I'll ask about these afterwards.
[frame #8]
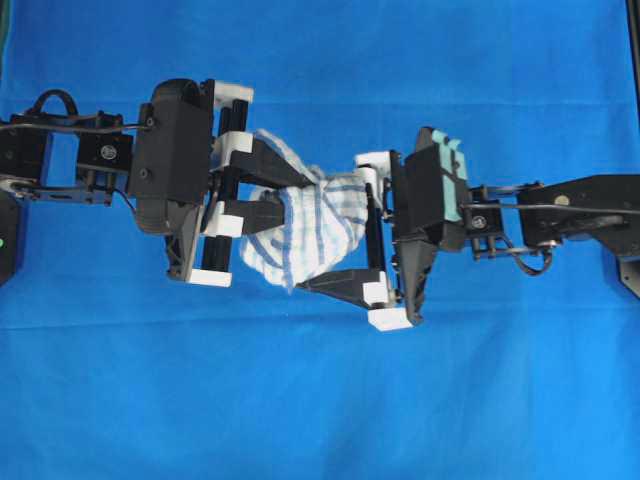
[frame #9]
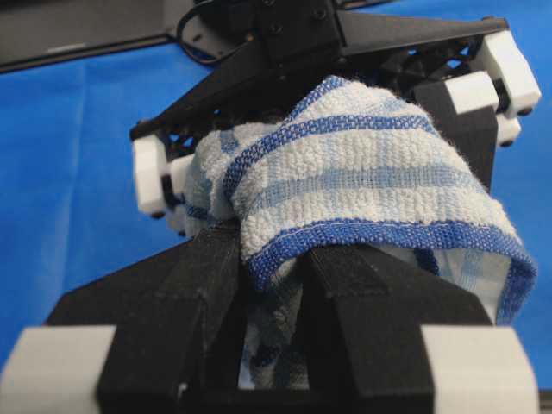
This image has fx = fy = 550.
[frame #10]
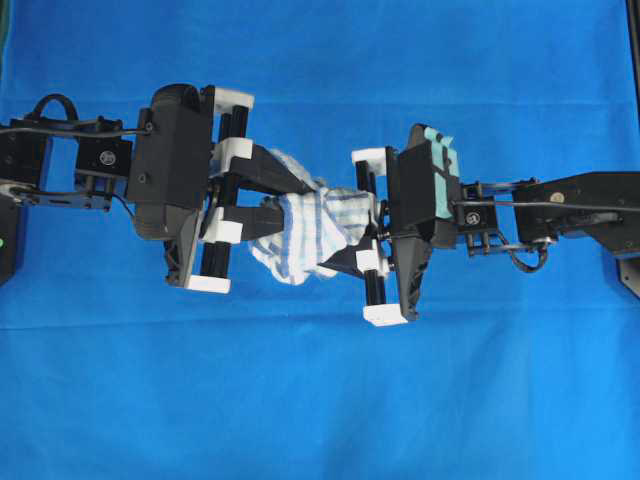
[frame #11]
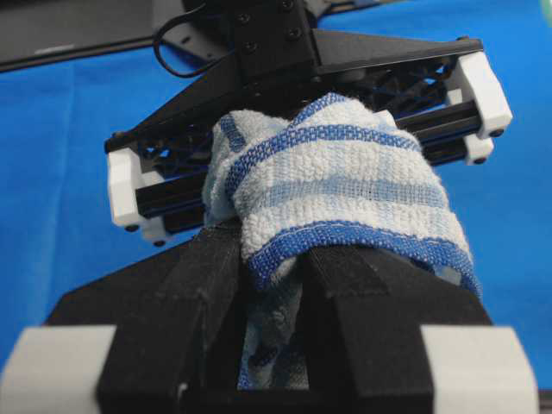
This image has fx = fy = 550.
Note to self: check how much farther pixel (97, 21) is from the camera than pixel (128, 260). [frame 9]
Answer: ~194 mm
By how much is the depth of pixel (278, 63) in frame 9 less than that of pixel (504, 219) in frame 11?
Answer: 258 mm
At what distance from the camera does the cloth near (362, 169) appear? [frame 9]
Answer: ~131 mm
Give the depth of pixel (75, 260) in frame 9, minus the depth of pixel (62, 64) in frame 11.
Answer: -141 mm
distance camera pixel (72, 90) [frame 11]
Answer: ~595 mm
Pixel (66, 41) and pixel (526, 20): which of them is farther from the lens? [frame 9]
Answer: pixel (66, 41)
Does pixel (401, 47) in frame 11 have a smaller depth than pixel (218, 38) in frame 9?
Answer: yes
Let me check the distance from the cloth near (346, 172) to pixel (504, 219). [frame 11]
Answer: ~356 mm
